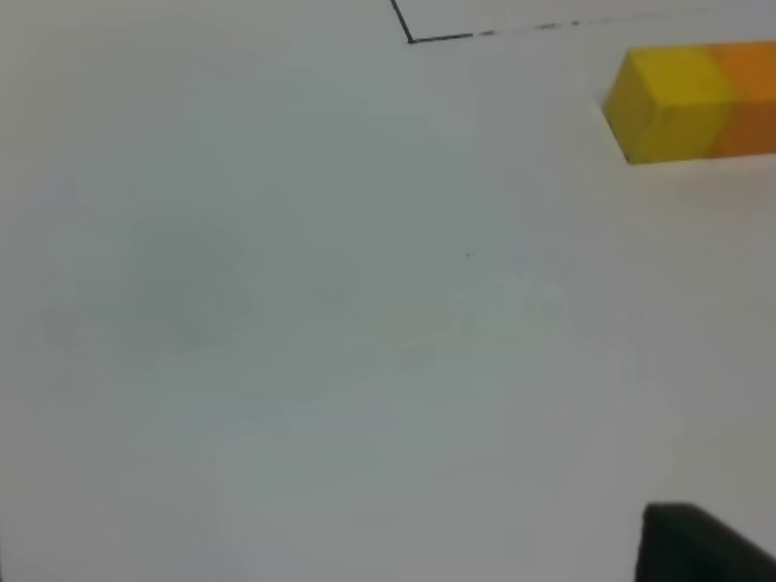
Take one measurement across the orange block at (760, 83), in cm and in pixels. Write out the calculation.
True size: about 5.2 cm
Edges: (759, 152), (762, 42)
Size in pixels = sqrt((762 - 759)^2 + (152 - 42)^2) = 110 px
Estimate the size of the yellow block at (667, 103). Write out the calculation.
True size: about 6.1 cm
Edges: (604, 108), (732, 99)
Size in pixels = sqrt((732 - 604)^2 + (108 - 99)^2) = 128 px
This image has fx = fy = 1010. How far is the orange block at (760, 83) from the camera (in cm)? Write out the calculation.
Distance = focal length * true size / size in pixels = 1010 * 5.2 / 110 = 47.7 cm
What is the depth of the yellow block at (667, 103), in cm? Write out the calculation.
Distance = focal length * true size / size in pixels = 1010 * 6.1 / 128 = 48.1 cm
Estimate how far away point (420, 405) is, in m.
0.41
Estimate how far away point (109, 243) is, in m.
0.45
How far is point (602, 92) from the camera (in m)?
0.51
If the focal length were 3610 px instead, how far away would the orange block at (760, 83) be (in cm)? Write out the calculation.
Distance = focal length * true size / size in pixels = 3610 * 5.2 / 110 = 170.7 cm
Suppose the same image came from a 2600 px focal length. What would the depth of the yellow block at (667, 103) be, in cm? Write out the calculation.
Distance = focal length * true size / size in pixels = 2600 * 6.1 / 128 = 123.9 cm
